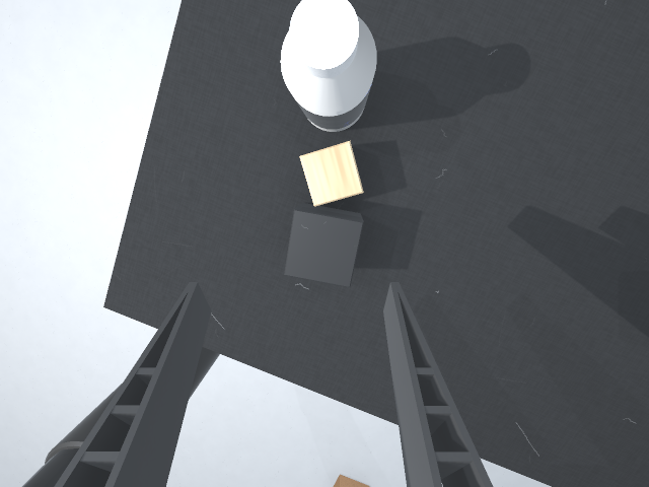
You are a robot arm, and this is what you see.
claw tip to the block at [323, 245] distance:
4.7 inches.
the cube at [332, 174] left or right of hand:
Right.
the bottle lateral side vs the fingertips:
Right.
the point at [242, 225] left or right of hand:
Left.
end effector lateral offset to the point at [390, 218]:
2.6 inches right.
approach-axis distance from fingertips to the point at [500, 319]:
3.4 inches.
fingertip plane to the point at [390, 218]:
5.5 inches.
